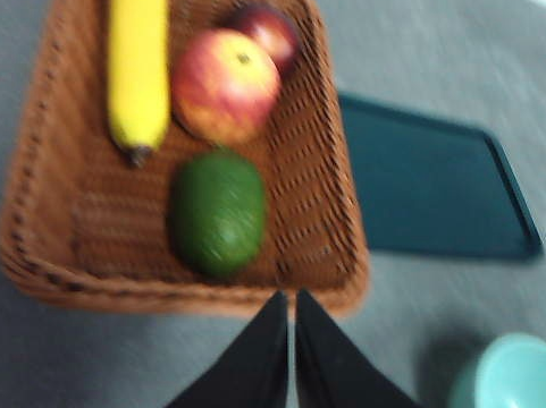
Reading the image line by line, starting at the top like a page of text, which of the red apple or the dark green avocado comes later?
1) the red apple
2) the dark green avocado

2

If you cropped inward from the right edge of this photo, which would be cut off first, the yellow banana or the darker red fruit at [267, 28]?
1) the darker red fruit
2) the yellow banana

1

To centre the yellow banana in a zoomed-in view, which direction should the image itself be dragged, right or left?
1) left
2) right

2

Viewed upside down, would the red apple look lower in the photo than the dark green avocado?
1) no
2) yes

2

